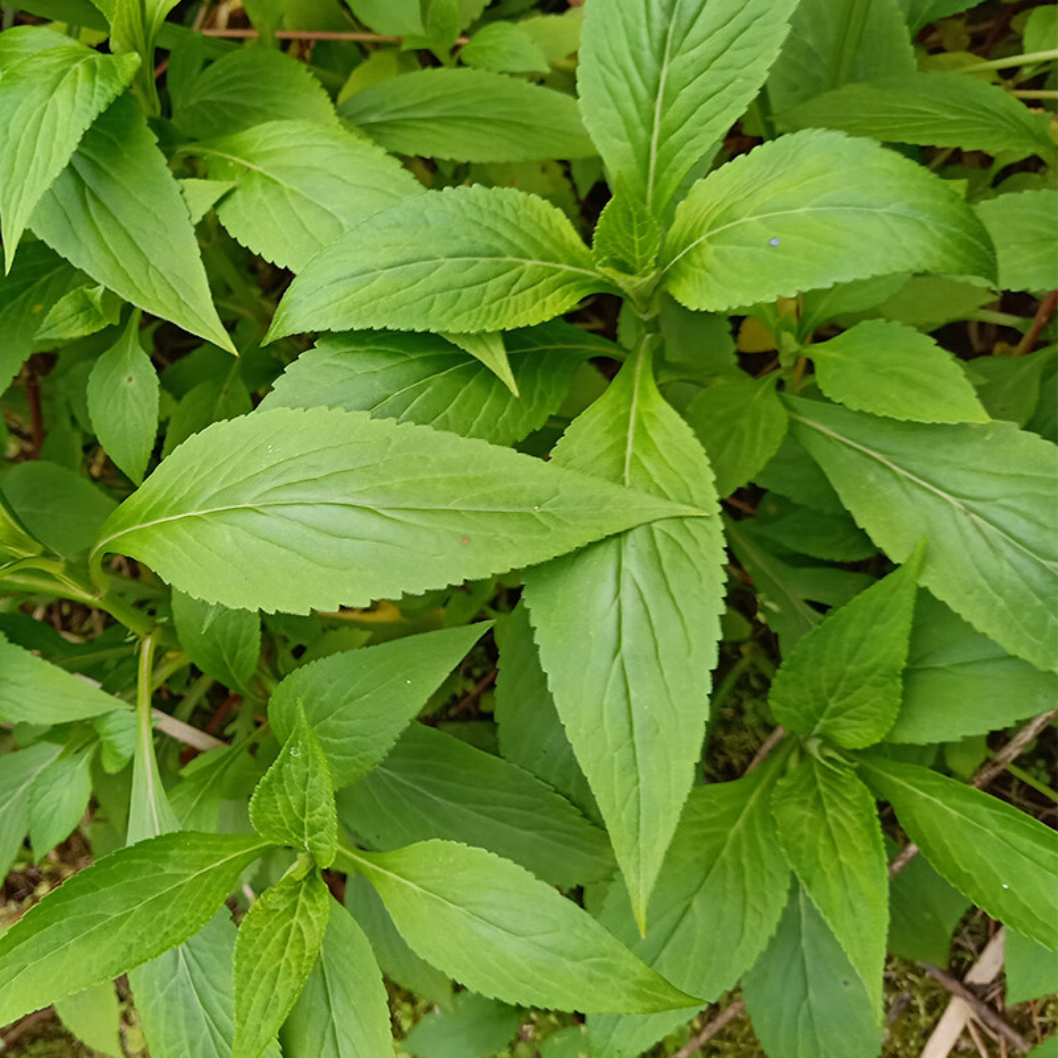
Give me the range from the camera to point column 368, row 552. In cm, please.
24.5 cm
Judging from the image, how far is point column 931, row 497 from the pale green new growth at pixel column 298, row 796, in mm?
149 mm
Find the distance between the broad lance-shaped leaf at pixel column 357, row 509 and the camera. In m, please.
0.247 m
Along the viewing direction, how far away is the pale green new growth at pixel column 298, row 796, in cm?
26.3 cm
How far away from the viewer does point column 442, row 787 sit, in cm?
31.4 cm
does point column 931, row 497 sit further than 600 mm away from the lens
no
